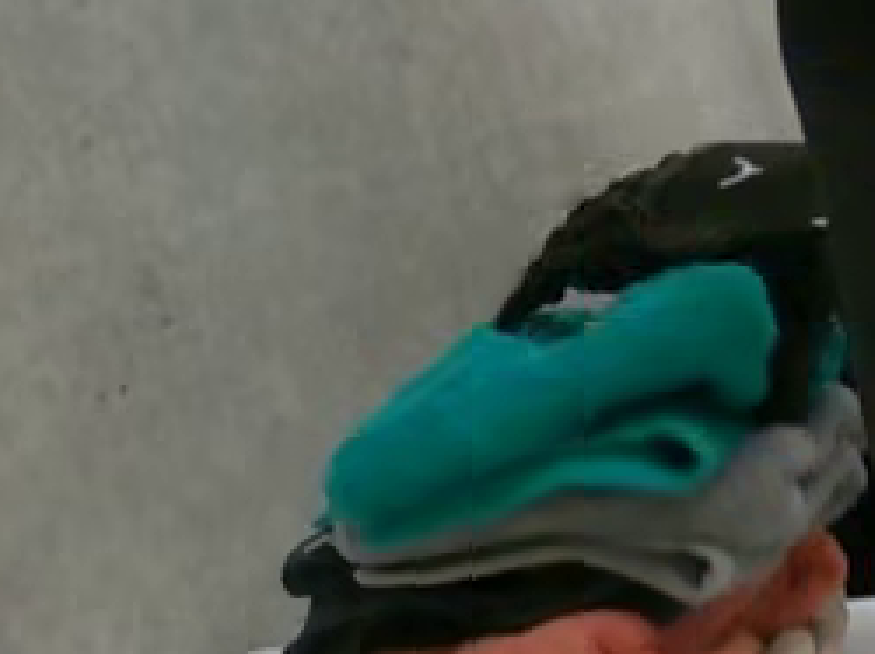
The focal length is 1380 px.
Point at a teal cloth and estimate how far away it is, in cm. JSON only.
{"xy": [635, 396], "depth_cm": 55.1}
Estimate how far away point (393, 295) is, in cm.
128.8
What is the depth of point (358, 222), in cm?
126.5
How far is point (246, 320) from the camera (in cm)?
110.9
